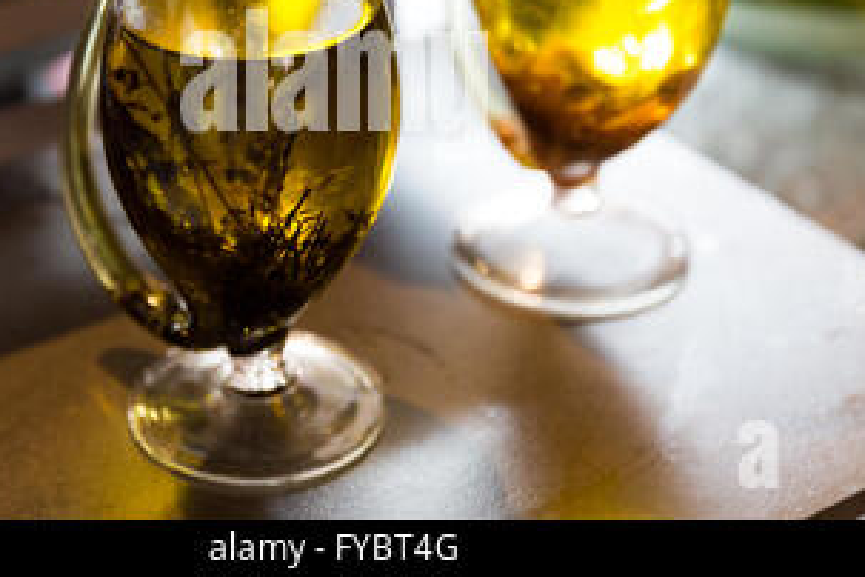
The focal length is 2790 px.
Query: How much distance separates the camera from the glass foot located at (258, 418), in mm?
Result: 692 mm.
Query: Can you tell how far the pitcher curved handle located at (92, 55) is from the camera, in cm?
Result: 65.2 cm.
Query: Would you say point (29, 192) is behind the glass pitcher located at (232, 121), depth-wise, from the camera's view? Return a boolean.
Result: True
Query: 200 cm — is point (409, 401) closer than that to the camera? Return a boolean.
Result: True
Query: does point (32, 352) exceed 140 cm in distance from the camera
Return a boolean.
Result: False
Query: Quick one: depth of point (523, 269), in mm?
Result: 753 mm.
